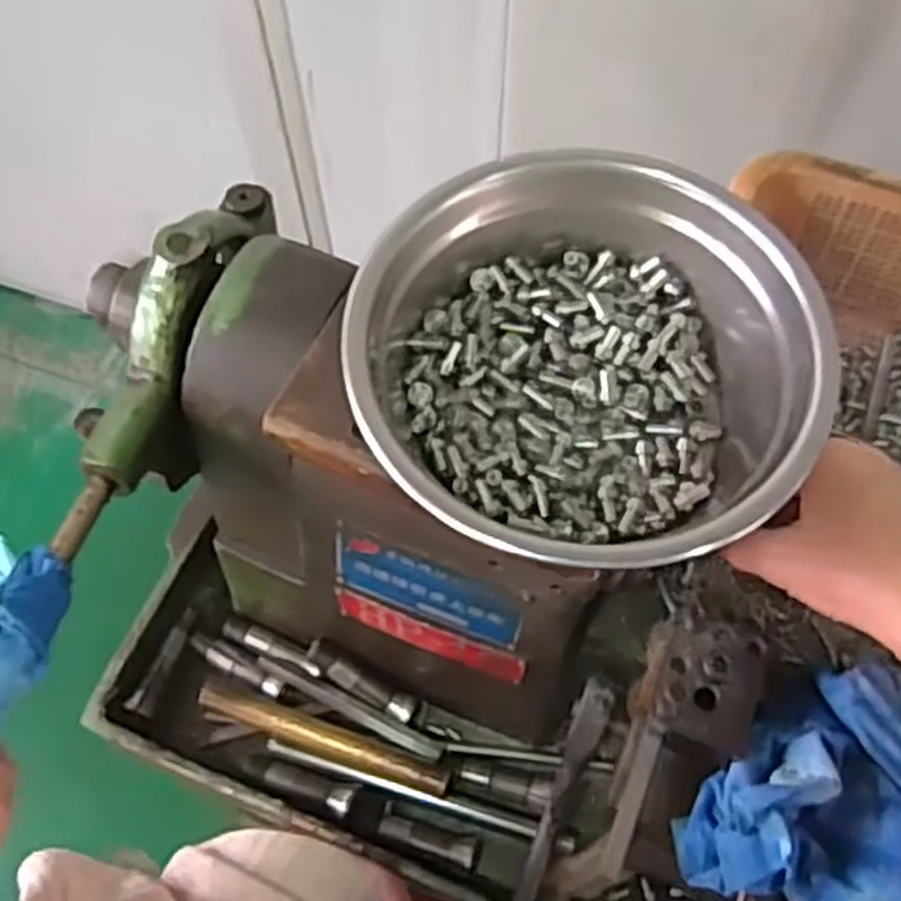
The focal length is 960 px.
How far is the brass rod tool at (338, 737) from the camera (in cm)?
59.4
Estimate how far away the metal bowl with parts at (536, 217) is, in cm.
36.3
